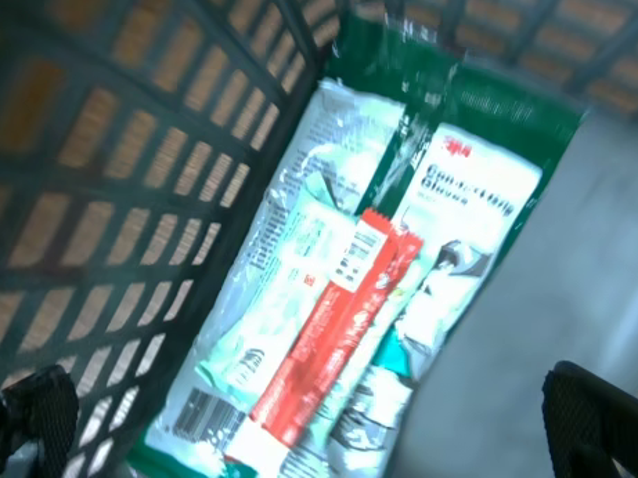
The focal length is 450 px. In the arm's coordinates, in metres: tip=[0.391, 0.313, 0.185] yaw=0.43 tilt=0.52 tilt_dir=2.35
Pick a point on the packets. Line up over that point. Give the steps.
Packets: pixel (338, 299)
Going straight down, the gripper lands at: (357, 308)
Offset right in the picture ≈ -0.010 m
Offset up in the picture ≈ 0.003 m
Picture right, in the arm's axes = (cos(yaw), sin(yaw)) = (cos(0.43), sin(0.43)) = (0.909, 0.417)
Picture up, in the arm's axes = (-sin(yaw), cos(yaw)) = (-0.417, 0.909)
Move = offset right * picture right + offset up * picture up = -0.010 * (0.909, 0.417) + 0.003 * (-0.417, 0.909) = (-0.010, -0.001) m
New position = tip + move = (0.391, 0.313) + (-0.010, -0.001) = (0.381, 0.312) m
Length of the move = sqrt((-0.010)^2 + (-0.001)^2) = 0.010 m
Lined up before moving (within 0.02 m)? 0.010 < 0.02, so yes
